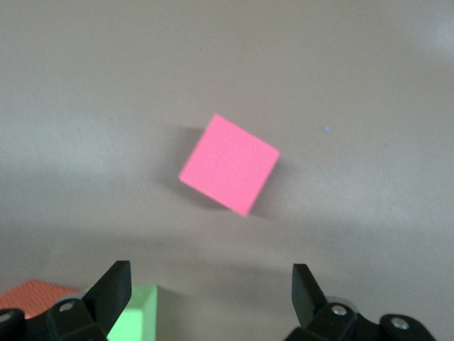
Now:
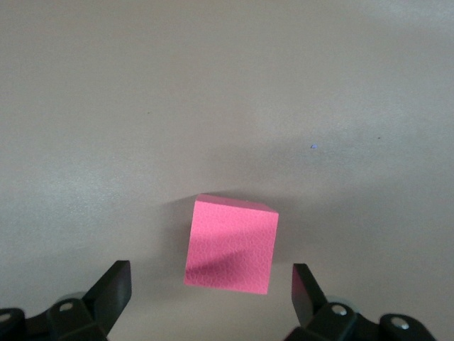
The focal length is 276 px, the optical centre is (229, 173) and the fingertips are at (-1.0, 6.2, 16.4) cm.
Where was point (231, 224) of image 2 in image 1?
[237, 143]
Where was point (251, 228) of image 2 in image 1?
[252, 154]
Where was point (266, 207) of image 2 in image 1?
[270, 144]
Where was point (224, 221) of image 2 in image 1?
[232, 138]
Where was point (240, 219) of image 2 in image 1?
[246, 143]
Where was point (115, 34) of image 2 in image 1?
out of view
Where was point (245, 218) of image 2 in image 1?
[250, 144]
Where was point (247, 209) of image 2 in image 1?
[254, 137]
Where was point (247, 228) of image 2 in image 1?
[249, 152]
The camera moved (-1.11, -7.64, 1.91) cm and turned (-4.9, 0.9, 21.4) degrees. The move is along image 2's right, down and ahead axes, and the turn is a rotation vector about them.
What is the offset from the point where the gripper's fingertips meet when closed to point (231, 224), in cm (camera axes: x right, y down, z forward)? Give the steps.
In image 1: (237, 143)
Lens distortion: small
With the camera's turn undone = (237, 143) rotated by (4.9, -0.9, -21.4) degrees = (217, 119)
Parallax in y = 119 - 224 = -105 px
Pixels from centre = 119 - 173 = -54 px
Depth = (focal length · move down - pixels from centre · move ahead) / parallax = (276 · (-7.64) - (-54) · 1.91) / (-105) = (-2108.64 - (-103.14)) / (-105) = -2005.5 / (-105) = 19.1 cm
Right of the camera = (x - centre x) · depth / focal length = (231 - 229) · 19.1 / 276 = 0.1 cm
Down from the camera = (y - centre y) · depth / focal length = (224 - 173) · 19.1 / 276 = 3.5 cm
From the fingertips = (right, down, depth) - fingertips = (0.1, 3.5, 19.1) - (-1.0, 6.2, 16.4) = (1.1, -2.7, 2.7) cm
Between the fingers? no
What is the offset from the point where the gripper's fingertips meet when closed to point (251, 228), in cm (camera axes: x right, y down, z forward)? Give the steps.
In image 1: (252, 154)
Lens distortion: small
With the camera's turn undone = (252, 154) rotated by (4.9, -0.9, -21.4) degrees = (235, 124)
Parallax in y = 124 - 228 = -104 px
Pixels from centre = 124 - 173 = -49 px
Depth = (focal length · move down - pixels from centre · move ahead) / parallax = (276 · (-7.64) - (-49) · 1.91) / (-104) = (-2108.64 - (-93.59)) / (-104) = -2015.05 / (-104) = 19.4 cm
Right of the camera = (x - centre x) · depth / focal length = (251 - 229) · 19.4 / 276 = 1.5 cm
Down from the camera = (y - centre y) · depth / focal length = (228 - 173) · 19.4 / 276 = 3.9 cm
From the fingertips = (right, down, depth) - fingertips = (1.5, 3.9, 19.4) - (-1.0, 6.2, 16.4) = (2.5, -2.3, 3.0) cm
Between the fingers? no
